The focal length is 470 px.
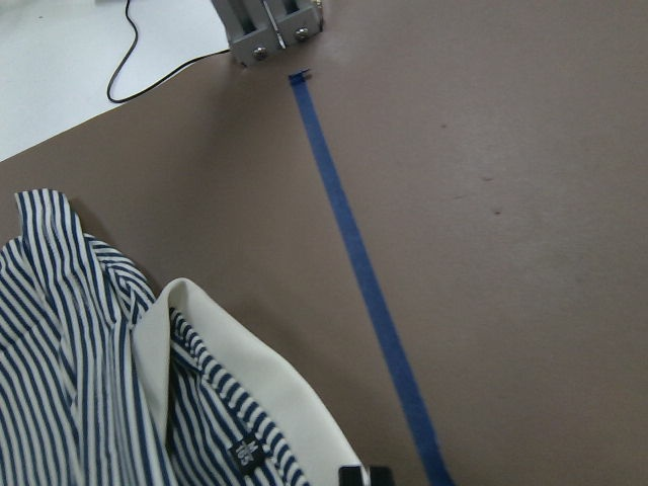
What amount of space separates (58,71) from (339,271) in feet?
1.94

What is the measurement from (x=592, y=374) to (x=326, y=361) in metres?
0.12

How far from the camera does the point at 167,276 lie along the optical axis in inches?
11.06

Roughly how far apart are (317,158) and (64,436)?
20.7 cm

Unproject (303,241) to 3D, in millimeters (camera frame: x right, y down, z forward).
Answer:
(-12, 0, 264)

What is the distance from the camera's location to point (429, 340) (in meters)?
0.22

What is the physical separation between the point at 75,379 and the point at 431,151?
0.766 ft

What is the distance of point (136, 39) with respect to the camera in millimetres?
619

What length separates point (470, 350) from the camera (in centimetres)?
21.1

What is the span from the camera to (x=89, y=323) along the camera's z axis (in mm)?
263

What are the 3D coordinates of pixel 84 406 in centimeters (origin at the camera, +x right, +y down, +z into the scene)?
(-12.5, 8.5, 24.2)

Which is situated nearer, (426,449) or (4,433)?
(426,449)

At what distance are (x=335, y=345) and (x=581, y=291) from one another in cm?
11.5

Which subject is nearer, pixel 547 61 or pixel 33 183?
pixel 547 61

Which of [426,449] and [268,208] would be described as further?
[268,208]

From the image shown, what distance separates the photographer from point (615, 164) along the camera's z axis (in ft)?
0.76

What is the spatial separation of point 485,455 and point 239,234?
6.81 inches

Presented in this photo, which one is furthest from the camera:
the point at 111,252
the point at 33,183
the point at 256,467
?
the point at 33,183

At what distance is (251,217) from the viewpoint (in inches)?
11.15

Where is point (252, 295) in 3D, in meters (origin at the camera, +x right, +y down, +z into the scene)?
(-0.040, 0.029, 0.257)

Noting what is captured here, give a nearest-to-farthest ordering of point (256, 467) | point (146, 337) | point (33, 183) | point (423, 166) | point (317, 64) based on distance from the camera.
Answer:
point (256, 467), point (146, 337), point (423, 166), point (317, 64), point (33, 183)

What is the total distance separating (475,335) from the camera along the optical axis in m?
0.21

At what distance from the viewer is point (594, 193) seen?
22.8cm
